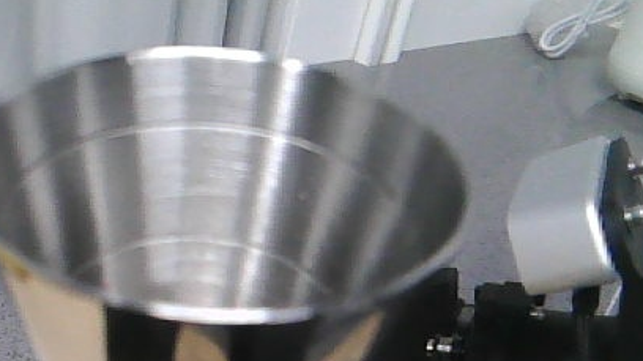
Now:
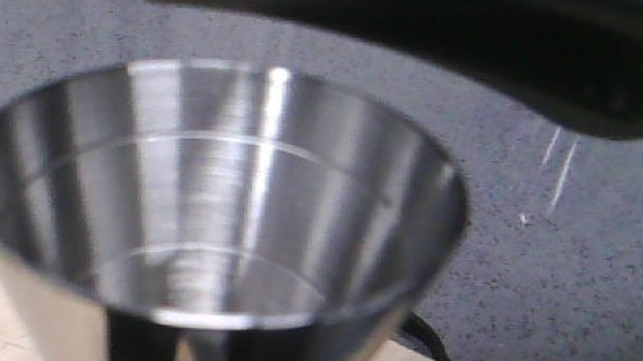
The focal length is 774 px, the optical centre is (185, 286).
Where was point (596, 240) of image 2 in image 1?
out of view
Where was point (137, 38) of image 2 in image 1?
hidden
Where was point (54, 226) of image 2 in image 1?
moved
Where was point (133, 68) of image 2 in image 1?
moved
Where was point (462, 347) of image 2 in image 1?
out of view
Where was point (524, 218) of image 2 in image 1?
out of view
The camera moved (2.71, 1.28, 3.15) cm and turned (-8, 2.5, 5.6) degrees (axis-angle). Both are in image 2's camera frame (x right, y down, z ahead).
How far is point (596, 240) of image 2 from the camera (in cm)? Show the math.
In image 1: out of view, so can't triangulate
Estimated depth ≈ 41.0 cm
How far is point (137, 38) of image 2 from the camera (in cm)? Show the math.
In image 1: hidden, so can't triangulate
Estimated depth ≈ 54.5 cm
